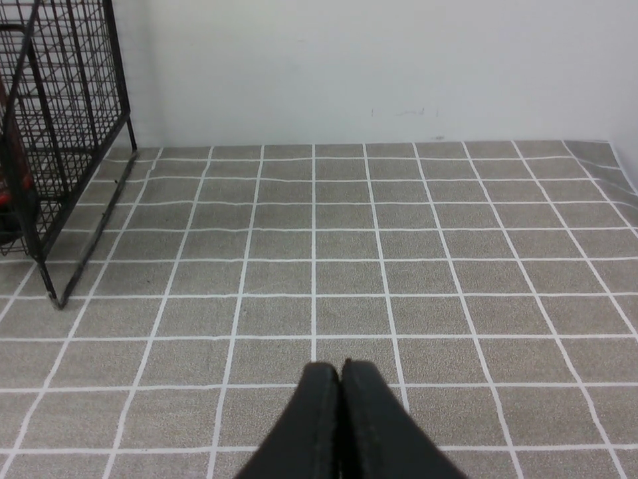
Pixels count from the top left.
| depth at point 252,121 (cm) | 56.9 |
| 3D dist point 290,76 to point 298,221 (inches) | 6.1 |
